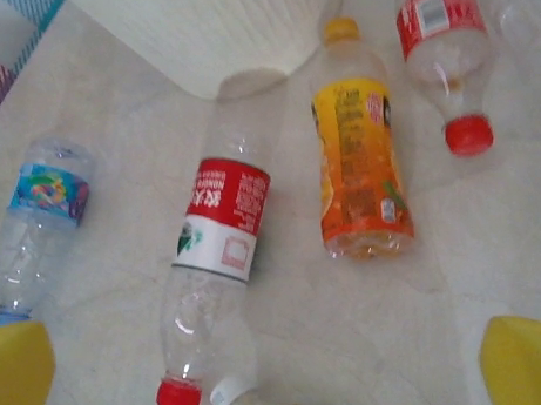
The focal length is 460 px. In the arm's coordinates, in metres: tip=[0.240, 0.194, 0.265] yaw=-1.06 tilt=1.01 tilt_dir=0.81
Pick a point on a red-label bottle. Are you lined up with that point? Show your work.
Red-label bottle: at (222, 233)
Where the gripper would land if lowered straight down: (428, 388)
Offset right in the picture: about -0.125 m
Offset up in the picture: about 0.108 m
Picture right, in the arm's axes = (cos(yaw), sin(yaw)) = (cos(-1.06), sin(-1.06)) = (0.489, -0.872)
Picture up, in the arm's axes = (-sin(yaw), cos(yaw)) = (0.872, 0.489)
Move = offset right * picture right + offset up * picture up = -0.125 * (0.489, -0.872) + 0.108 * (0.872, 0.489) = (0.033, 0.162) m
Target = tip + move = (0.240, 0.194) + (0.033, 0.162) = (0.273, 0.356) m
Distance to move = sqrt(0.033^2 + 0.162^2) = 0.165 m
Lined up (within 0.02 m)? 0.165 >= 0.02, so no
